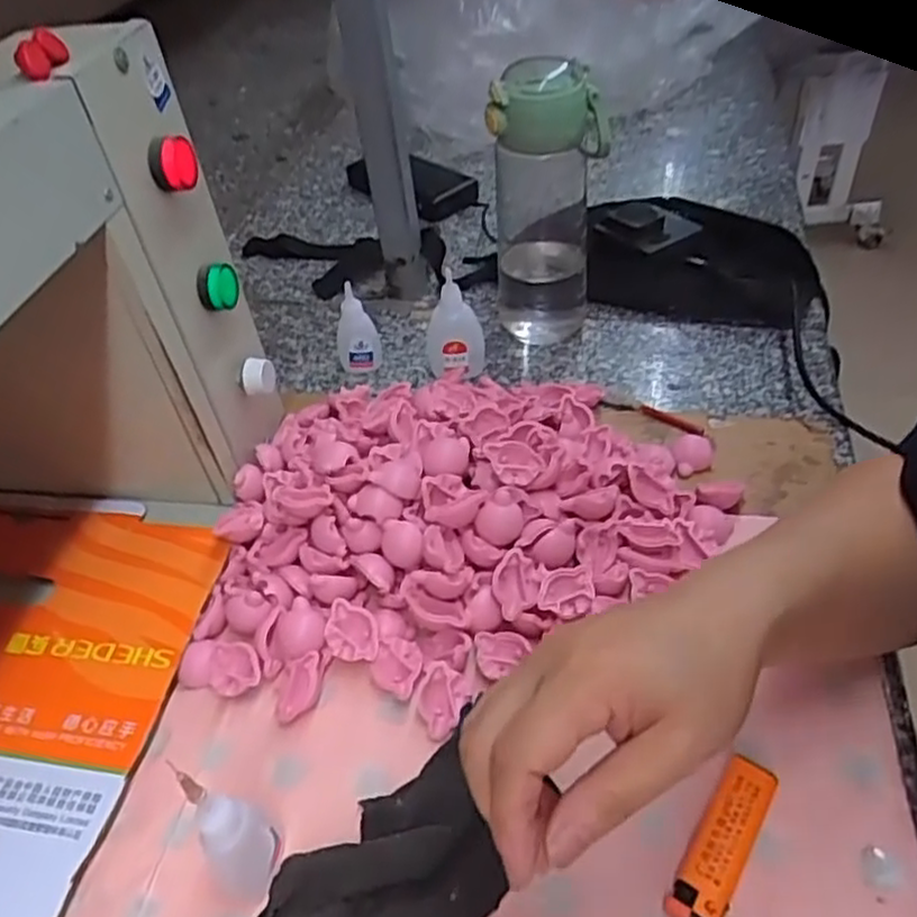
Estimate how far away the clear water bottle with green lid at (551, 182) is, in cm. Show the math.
Endpoints: (540, 56), (560, 341)
Physical size ~ 22.1 cm
Size in the image = sqrt((560 - 540)**2 + (341 - 56)**2) = 286 px
Focal length ~ 780 px
Depth = focal length * physical size / size in the image = 780 * 22.1 / 286 = 60.3 cm
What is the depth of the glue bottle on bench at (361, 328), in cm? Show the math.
Endpoints: (349, 281), (359, 374)
Physical size ~ 7.6 cm
Size in the image = sqrt((359 - 349)**2 + (374 - 281)**2) = 94 px
Depth = focal length * physical size / size in the image = 780 * 7.6 / 94 = 63.1 cm
